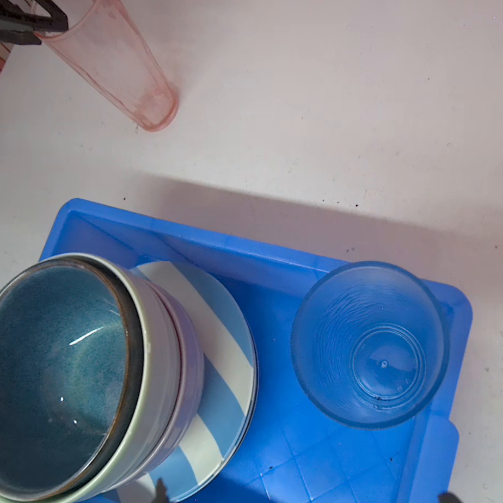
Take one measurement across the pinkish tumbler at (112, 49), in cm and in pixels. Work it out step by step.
Real size ≈ 7.3 cm
Edge pixels: (77, 71), (140, 33)
Size in the image = √((140 - 77)² + (71 - 33)²) = 74 px
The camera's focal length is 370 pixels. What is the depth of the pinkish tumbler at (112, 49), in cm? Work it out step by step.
Depth = focal length · real size / size in the image = 370 · 7.3 / 74 = 36.5 cm
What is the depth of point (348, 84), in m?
0.405
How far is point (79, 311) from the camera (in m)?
0.287
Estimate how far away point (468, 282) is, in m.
0.325
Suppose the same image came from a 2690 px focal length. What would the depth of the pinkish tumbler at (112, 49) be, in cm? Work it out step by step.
Depth = focal length · real size / size in the image = 2690 · 7.3 / 74 = 265.4 cm
